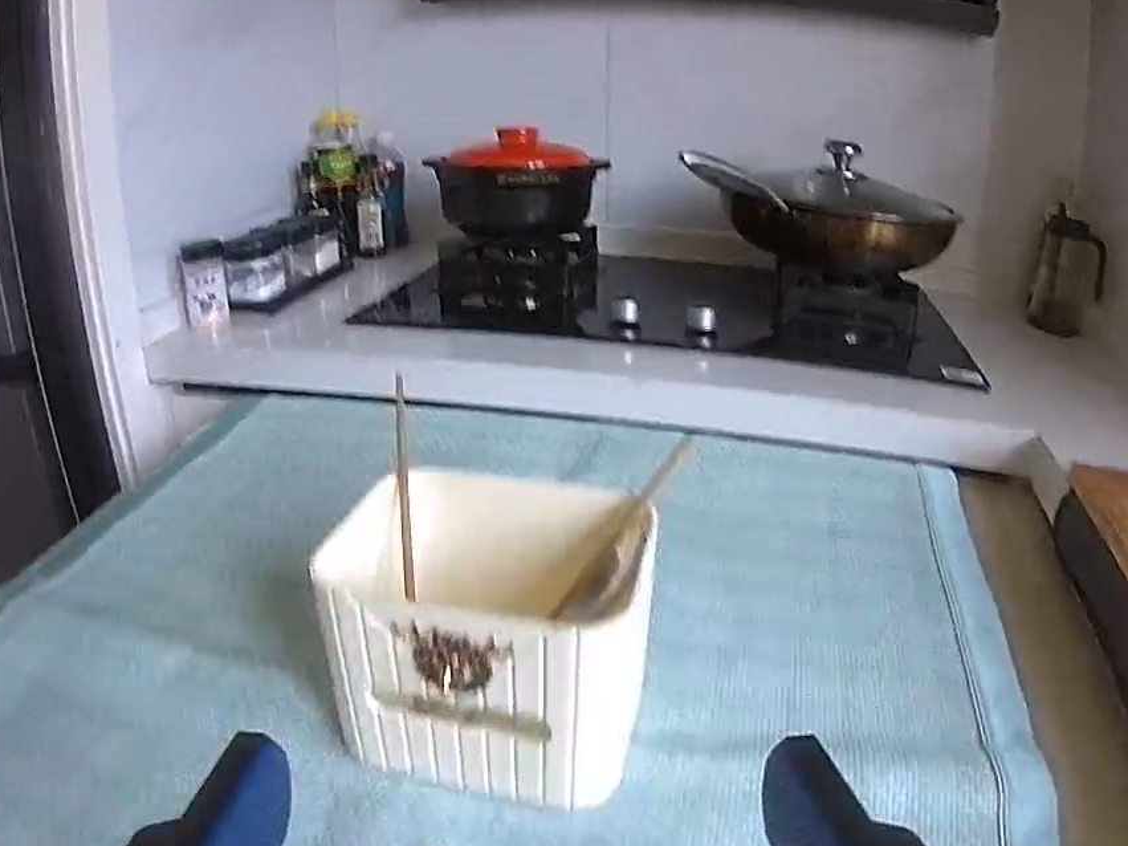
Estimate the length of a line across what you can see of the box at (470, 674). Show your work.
Actual size ≈ 17.9 cm
Endpoints: (459, 787), (492, 476)
Size in the image = √((492 − 459)² + (787 − 476)²) = 313 px
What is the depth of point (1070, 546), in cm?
56.4
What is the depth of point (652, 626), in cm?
55.5
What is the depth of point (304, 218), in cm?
112.5
